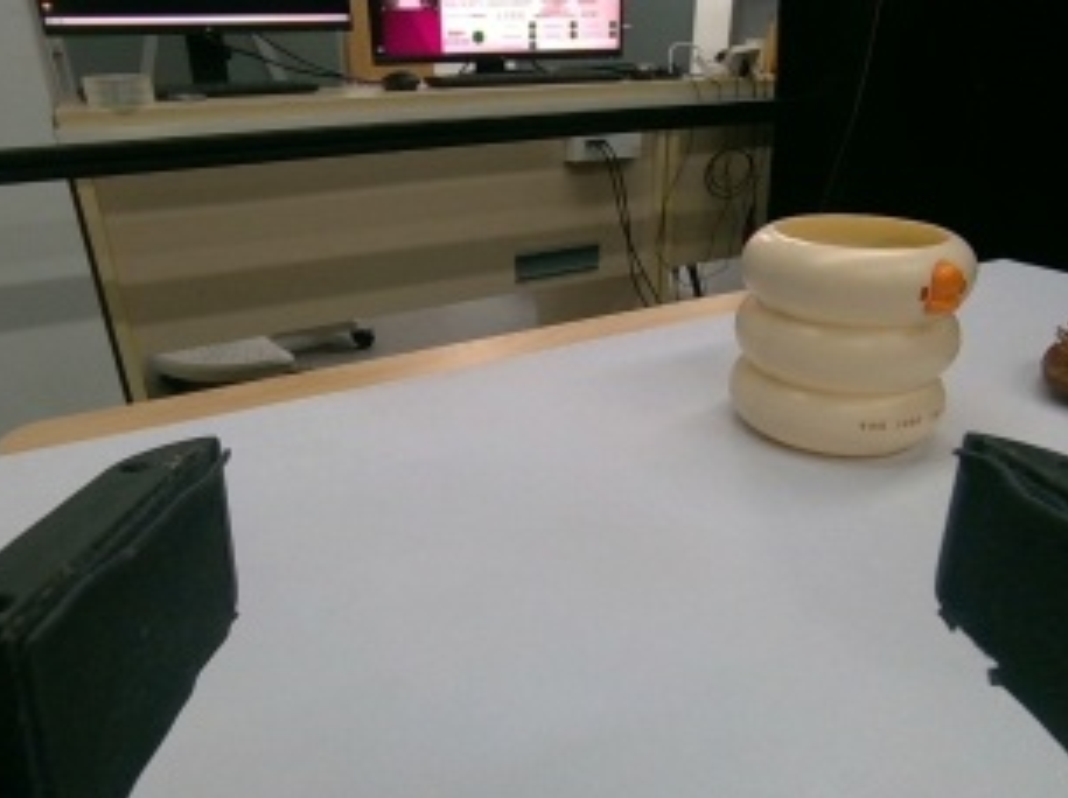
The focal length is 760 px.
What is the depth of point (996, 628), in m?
0.084
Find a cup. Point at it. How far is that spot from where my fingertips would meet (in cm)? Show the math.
Where the fingertips would meet: pixel (566, 470), depth ≈ 11.4 cm
Cup: pixel (849, 330), depth ≈ 33.5 cm
Forward = object depth - fingertip depth = 33.5 - 11.4 = 22.1 cm
Right of the fingertips ≈ 14.4 cm
Down from the fingertips ≈ -4.7 cm
Distance = √(forward² + right² + down²) = √(22.1² + 14.4² + (-4.7)²) = 26.8 cm
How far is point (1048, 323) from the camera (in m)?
0.529
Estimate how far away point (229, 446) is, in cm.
39.4
